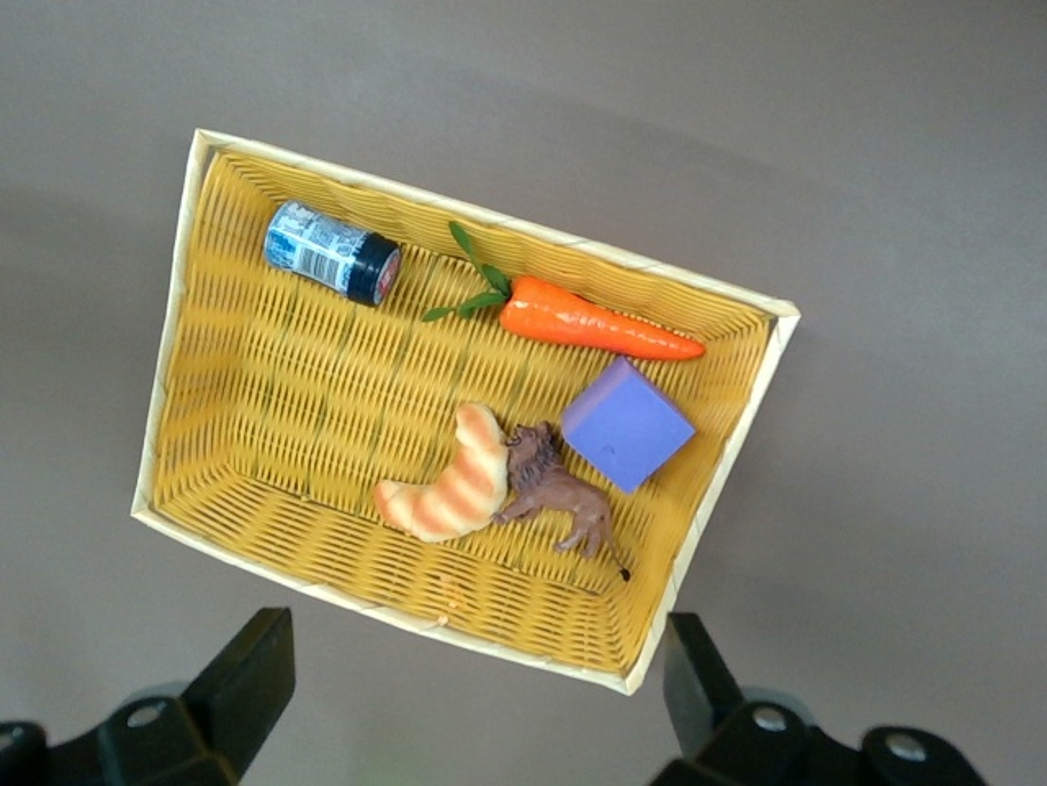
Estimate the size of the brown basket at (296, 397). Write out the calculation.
Physical span ≈ 38.0 cm
Edges: (163, 335), (713, 500)
Span in pixels = √((713 - 163)² + (500 - 335)²) = 574 px
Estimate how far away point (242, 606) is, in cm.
53.2
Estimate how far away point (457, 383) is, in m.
0.475
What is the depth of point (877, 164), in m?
0.420
